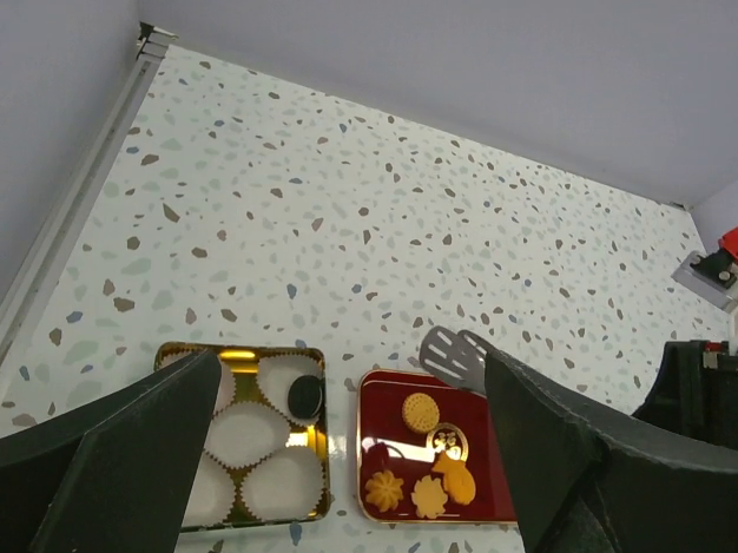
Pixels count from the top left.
In this image, the depth of the red tray @ (493, 468) is roughly 54.7 centimeters.
Between the dark cookie @ (304, 396) and the surface at (711, 426), the more distant from the lens is the dark cookie @ (304, 396).
Measured in 3D, the distance from the red tray @ (493, 468) to the dark cookie @ (304, 396) is 24.8 centimeters.
